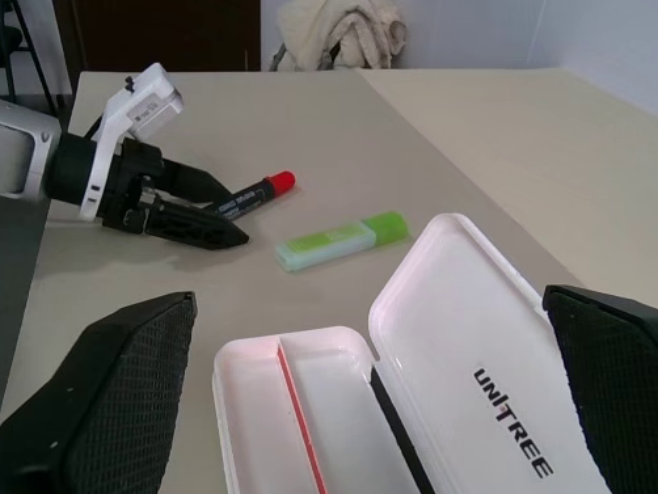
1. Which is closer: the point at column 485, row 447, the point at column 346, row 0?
The point at column 485, row 447
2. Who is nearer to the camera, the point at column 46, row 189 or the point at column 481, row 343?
The point at column 481, row 343
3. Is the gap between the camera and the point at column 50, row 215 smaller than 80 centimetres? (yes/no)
Yes
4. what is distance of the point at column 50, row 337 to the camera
31.2 centimetres
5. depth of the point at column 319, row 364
30.0 centimetres
